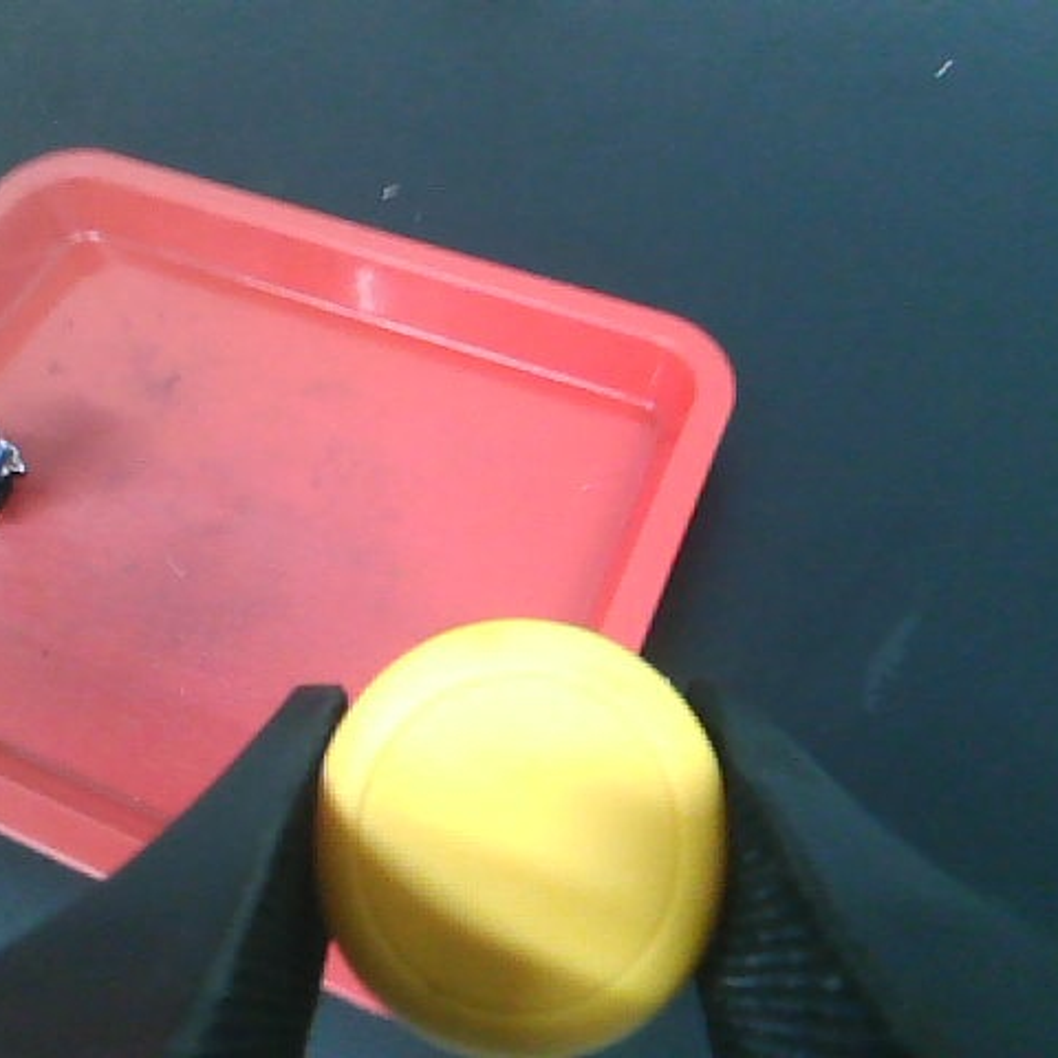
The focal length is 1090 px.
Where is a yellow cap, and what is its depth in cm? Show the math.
Pixel: (523, 816)
Opposite edges: (318, 838), (724, 838)
Size in the image = 724 - 318 = 406 px
Real size ≈ 3.6 cm
Depth = focal length · real size / size in the image = 1090 · 3.6 / 406 = 9.7 cm
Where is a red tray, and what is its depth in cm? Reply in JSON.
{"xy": [322, 441], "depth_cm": 43.6}
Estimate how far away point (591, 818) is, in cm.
9.3
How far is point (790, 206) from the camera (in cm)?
50.4
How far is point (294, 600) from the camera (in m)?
0.397
